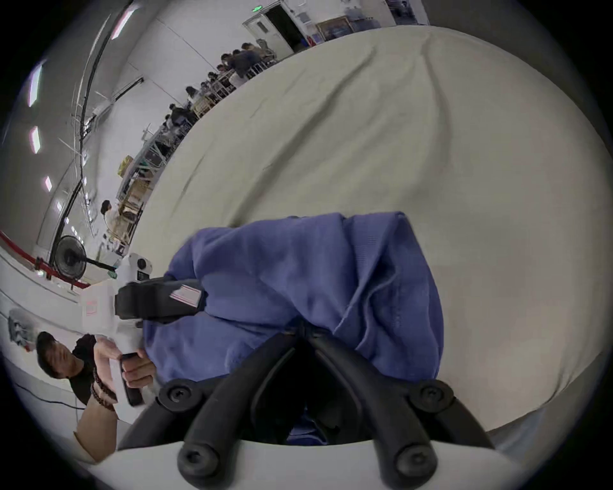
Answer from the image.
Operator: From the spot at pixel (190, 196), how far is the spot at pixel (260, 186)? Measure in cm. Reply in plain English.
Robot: The distance is about 24.1 centimetres.
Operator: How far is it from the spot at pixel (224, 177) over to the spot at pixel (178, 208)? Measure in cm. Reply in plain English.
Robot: It comes to 19.0 centimetres.
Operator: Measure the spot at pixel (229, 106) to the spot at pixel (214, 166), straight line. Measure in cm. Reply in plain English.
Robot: Roughly 58.4 centimetres.
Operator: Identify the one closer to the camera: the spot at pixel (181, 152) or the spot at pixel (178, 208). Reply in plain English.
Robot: The closer one is the spot at pixel (178, 208).
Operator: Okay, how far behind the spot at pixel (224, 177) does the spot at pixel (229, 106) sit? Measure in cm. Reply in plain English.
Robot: Depth difference is 35.0 centimetres.
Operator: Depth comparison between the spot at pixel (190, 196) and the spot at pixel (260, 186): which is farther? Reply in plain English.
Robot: The spot at pixel (190, 196).
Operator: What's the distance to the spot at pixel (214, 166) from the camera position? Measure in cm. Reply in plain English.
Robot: The depth is 32.7 centimetres.
